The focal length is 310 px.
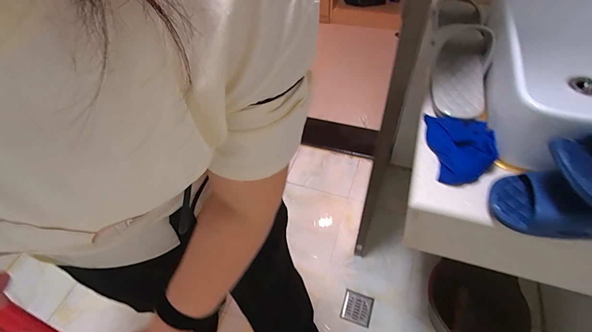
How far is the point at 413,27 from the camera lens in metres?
0.52

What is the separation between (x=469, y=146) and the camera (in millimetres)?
517

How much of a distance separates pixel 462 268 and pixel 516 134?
689 mm

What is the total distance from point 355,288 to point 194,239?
3.098 ft

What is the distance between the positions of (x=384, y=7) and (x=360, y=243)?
186.3 cm

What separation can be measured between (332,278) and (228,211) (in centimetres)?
95.1

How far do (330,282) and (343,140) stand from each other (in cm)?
72.2

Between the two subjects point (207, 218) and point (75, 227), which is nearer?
point (75, 227)

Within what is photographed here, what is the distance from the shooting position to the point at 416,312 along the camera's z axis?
1.10 metres

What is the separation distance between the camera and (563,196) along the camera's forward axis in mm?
446

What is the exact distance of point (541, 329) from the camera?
0.99 metres

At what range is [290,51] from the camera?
0.665 ft

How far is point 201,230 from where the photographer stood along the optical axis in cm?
36.2

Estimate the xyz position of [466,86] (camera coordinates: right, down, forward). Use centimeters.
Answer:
(33.3, -15.5, 61.3)

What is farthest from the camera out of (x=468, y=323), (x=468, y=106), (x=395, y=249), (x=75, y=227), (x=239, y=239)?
(x=395, y=249)

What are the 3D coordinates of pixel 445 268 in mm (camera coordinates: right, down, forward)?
(516, 355, 1085)

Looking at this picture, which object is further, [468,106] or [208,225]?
[468,106]

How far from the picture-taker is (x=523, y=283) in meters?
1.03

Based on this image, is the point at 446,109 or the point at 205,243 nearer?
the point at 205,243

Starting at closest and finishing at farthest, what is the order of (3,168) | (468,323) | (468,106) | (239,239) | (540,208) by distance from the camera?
(3,168) < (239,239) < (540,208) < (468,106) < (468,323)

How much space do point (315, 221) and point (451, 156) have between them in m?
0.84

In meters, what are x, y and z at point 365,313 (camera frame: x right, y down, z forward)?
(0.247, 0.525, 1.115)

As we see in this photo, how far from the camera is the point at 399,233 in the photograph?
120.2 centimetres
